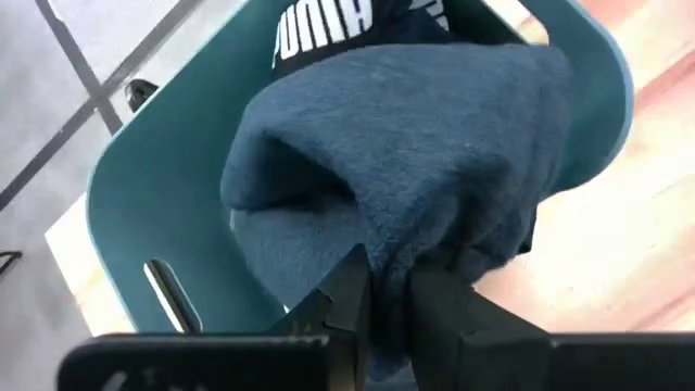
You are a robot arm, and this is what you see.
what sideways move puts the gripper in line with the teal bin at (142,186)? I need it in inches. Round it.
6 inches to the left.
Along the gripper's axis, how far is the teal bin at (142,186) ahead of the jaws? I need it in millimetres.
131 millimetres.
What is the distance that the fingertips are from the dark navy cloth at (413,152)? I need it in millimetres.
35 millimetres.
